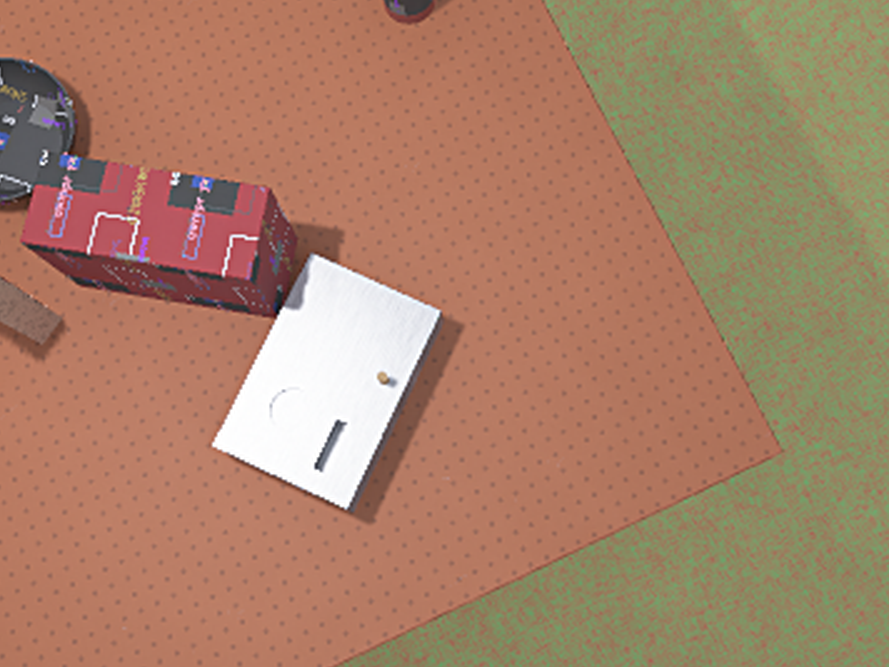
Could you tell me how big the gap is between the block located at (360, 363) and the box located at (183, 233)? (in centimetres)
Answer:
about 0.7 centimeters
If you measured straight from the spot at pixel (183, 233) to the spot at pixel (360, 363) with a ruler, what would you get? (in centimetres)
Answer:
about 15.7 centimeters
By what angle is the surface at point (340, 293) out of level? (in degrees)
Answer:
about 0 degrees
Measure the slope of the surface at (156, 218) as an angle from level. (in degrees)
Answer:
about 0 degrees
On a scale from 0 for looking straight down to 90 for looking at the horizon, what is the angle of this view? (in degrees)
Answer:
about 12 degrees
